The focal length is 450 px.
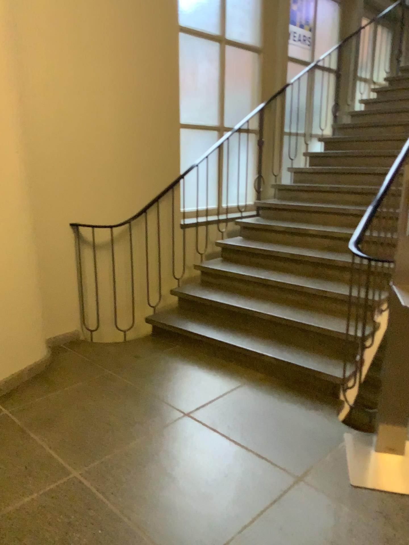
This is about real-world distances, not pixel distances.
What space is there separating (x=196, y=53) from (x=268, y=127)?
1.06 m

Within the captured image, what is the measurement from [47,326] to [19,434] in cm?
109

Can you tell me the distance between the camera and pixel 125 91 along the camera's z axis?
3.48 m

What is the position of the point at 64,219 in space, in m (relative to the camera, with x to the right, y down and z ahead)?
(-1.02, -0.34, 3.27)

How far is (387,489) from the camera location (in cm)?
190

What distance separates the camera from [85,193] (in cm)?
337

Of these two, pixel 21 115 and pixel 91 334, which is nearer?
pixel 21 115

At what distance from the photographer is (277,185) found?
4.77 meters

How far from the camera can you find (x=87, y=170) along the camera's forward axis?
3.35 meters

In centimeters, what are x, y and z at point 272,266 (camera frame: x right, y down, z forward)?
(59, 0, 383)

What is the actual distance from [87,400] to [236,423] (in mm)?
876

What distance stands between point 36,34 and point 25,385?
224 centimetres

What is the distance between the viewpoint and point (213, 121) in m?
4.51

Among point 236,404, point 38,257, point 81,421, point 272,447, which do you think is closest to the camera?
point 272,447

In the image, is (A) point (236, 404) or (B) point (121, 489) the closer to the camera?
(B) point (121, 489)

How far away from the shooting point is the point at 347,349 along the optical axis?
2.89 m

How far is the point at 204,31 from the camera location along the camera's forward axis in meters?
4.26

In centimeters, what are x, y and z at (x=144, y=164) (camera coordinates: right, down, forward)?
(-49, -86, 374)

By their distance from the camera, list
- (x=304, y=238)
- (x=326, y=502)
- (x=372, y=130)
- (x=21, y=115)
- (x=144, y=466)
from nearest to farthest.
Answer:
(x=326, y=502) < (x=144, y=466) < (x=21, y=115) < (x=304, y=238) < (x=372, y=130)

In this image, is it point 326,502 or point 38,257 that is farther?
point 38,257

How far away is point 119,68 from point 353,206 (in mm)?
2401

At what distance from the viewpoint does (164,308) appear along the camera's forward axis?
12.2 ft

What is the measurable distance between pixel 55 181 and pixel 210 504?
7.67 ft
